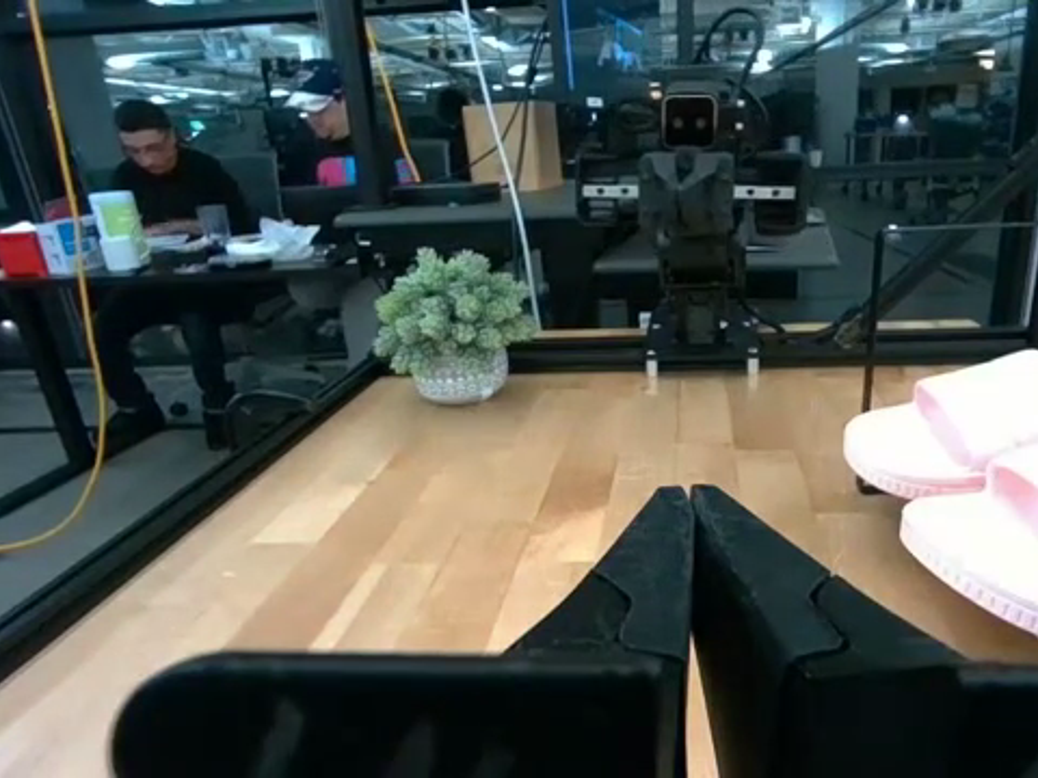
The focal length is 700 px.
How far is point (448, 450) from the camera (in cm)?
59.6
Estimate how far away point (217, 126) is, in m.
3.588
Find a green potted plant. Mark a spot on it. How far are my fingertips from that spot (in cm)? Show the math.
Where the fingertips would meet: pixel (689, 518), depth ≈ 11.0 cm
Green potted plant: pixel (453, 314), depth ≈ 63.2 cm
Forward = object depth - fingertip depth = 63.2 - 11.0 = 52.2 cm
Right of the fingertips ≈ -16.5 cm
Down from the fingertips ≈ -9.2 cm
Straight-line distance = sqrt(forward^2 + right^2 + down^2) = sqrt(52.2^2 + (-16.5)^2 + (-9.2)^2) = 55.5 cm
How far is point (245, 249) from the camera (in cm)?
205.3
